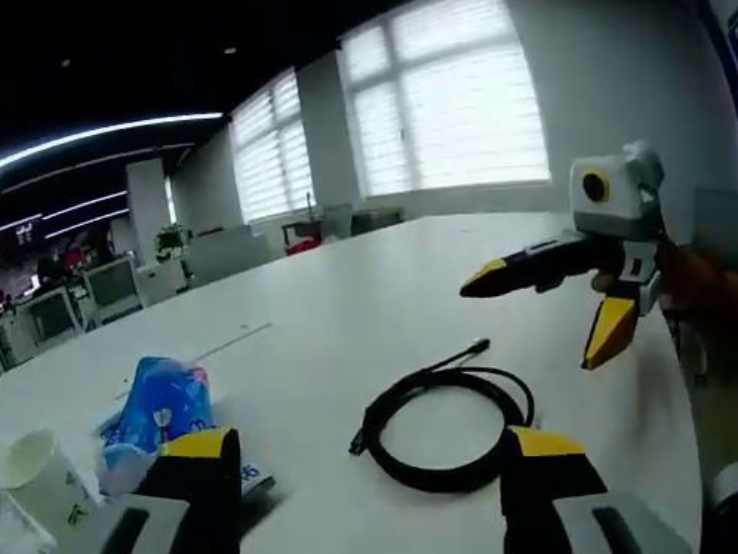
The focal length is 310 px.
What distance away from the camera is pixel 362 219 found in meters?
2.448

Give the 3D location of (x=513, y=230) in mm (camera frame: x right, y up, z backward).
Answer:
(515, 170, -1034)

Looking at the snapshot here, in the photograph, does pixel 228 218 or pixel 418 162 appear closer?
pixel 418 162

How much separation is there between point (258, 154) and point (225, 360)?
4.339 m

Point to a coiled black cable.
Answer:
(446, 424)

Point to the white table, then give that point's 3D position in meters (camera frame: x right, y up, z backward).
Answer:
(399,280), at (0.062, -0.008, -0.643)

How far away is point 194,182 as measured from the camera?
5.606m

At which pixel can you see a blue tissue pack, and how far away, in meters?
(156,405), 0.193 meters

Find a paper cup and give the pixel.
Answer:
(42,471)

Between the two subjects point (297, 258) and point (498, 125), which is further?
point (498, 125)

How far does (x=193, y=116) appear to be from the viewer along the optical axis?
355.6cm

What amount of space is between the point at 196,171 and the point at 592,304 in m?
6.770

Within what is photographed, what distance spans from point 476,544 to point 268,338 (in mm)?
400

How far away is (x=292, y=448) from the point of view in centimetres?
22.0

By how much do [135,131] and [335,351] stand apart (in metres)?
5.331

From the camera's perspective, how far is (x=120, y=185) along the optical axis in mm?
4547

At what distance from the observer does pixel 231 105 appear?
4.098 meters

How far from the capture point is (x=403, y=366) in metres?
0.320

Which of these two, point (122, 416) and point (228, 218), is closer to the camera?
point (122, 416)

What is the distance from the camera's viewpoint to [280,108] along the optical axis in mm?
3496

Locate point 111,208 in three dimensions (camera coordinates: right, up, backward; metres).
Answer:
(-4.969, 1.378, -4.453)
